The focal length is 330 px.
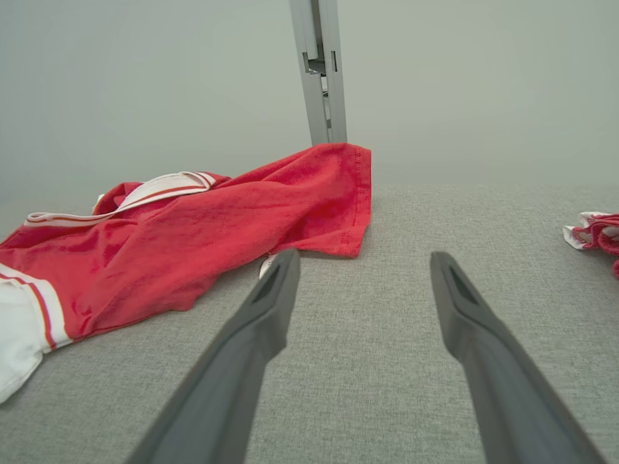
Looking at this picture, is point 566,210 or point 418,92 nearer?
point 566,210

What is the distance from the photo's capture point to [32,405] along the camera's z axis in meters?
0.222

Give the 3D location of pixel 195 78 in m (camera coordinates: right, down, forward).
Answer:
(-0.228, -0.310, 0.698)

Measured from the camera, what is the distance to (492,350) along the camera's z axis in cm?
6.8

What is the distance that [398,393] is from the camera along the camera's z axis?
183 millimetres

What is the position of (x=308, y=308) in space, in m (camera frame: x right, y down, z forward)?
(0.000, 0.056, 0.245)

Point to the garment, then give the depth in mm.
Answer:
(192, 234), 272 mm

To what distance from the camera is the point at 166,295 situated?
25.7 cm

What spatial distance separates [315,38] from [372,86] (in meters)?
0.136

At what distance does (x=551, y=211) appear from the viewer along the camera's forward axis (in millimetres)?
311

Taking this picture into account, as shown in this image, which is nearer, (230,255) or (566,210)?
(230,255)

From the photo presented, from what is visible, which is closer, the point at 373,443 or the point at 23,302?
the point at 373,443

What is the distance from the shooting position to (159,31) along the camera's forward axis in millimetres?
664

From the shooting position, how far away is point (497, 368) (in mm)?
64

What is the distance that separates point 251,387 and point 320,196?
246 mm

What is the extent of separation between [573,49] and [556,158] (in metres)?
0.203

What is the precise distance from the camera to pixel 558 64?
1.736 ft

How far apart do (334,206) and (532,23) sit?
1.713ft
